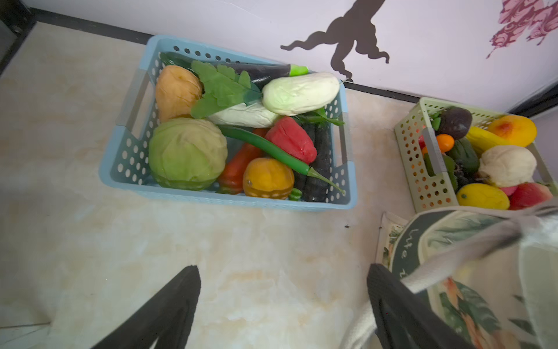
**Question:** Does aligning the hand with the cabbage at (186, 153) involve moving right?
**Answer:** no

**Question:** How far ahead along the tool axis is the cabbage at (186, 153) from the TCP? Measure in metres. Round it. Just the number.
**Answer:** 0.14

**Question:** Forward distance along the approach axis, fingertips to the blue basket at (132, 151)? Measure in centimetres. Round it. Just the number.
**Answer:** 16

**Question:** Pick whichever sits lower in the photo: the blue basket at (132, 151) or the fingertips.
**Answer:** the fingertips

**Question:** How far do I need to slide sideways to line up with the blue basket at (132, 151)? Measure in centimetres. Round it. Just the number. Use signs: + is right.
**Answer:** -18

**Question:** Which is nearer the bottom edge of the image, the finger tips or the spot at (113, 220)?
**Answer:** the finger tips

